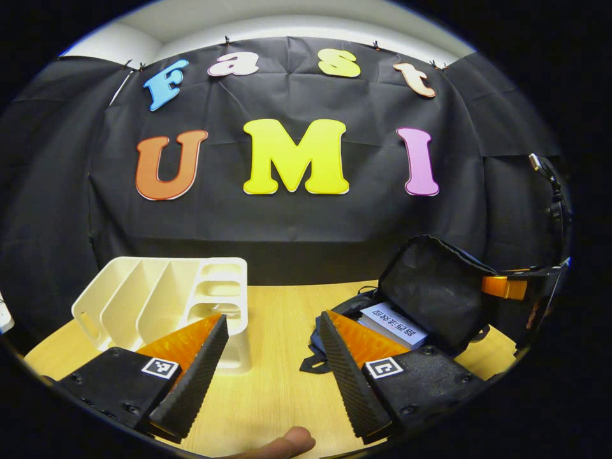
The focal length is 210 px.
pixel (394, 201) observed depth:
65.3 centimeters
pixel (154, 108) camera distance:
51.2 centimeters
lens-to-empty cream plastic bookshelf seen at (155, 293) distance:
27.6 centimeters
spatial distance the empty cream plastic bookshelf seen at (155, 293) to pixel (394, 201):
73.7 centimeters
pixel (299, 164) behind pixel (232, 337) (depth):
39.7 centimeters
